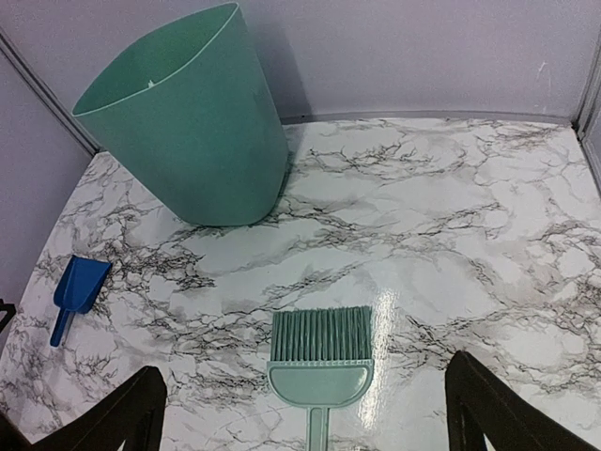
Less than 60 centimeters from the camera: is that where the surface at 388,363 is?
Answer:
Yes.
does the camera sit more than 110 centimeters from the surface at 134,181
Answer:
No.
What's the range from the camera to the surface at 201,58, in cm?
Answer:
26.9 centimeters.
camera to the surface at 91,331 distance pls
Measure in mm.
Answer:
456 millimeters.
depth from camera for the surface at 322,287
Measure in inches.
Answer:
15.4 inches.
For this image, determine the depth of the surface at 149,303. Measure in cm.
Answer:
45.3 centimeters.
